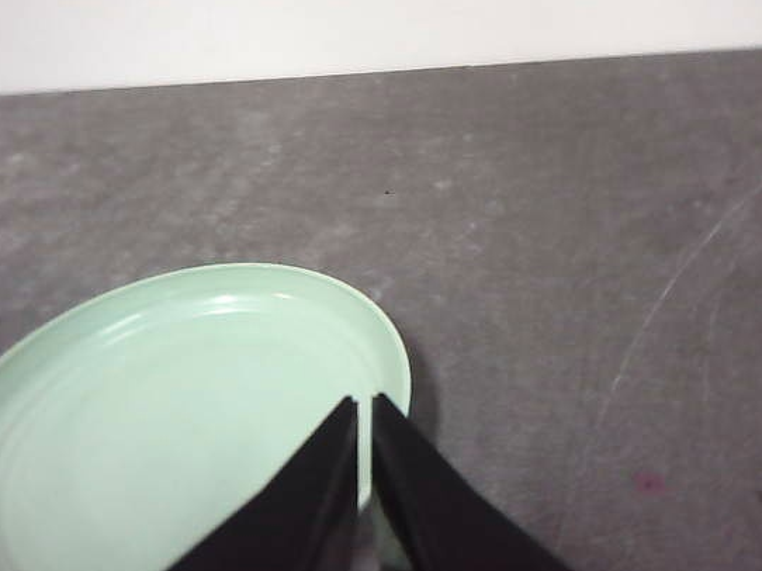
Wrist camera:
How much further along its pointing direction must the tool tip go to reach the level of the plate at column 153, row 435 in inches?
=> About 5.2 in along the axis.
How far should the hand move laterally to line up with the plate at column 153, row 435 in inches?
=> Roughly 3.7 in left for the plate at column 153, row 435.
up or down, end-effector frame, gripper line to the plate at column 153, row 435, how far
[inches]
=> Shift 4.0 in down to line up.
